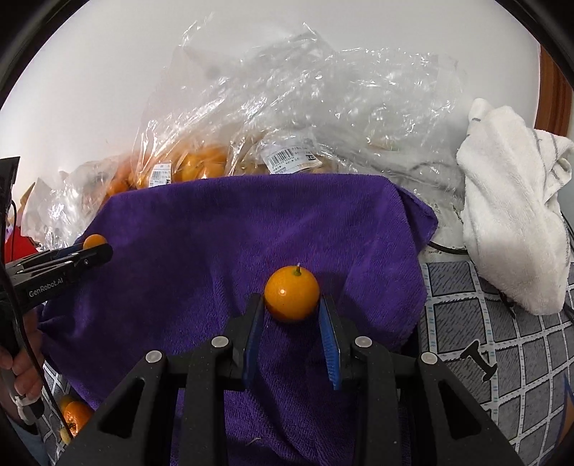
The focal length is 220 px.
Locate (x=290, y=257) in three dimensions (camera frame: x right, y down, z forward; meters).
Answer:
(-0.001, 0.010, 0.158)

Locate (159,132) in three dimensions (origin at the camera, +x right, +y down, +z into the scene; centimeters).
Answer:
(-19.6, -16.5, 25.3)

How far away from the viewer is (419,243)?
149 mm

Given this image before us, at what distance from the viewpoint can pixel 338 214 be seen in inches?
6.38

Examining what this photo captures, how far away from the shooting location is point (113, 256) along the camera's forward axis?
7.43 inches

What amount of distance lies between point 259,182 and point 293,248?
0.204ft

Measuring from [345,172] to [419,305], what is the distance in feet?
0.42

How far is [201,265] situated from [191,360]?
0.368 feet

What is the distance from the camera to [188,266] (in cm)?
16.8

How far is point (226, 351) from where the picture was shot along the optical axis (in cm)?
7.2

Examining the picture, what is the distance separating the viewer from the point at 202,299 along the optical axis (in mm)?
146

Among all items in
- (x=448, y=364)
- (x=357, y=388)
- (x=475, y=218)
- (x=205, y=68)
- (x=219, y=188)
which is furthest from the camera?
(x=205, y=68)

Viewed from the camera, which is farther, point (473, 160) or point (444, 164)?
point (444, 164)

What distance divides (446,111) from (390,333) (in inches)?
9.58

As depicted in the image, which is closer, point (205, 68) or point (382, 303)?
point (382, 303)

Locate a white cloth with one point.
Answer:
[513,215]

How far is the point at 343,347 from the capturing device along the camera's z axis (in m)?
0.07

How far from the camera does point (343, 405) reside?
0.09 meters

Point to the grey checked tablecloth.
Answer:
(502, 340)
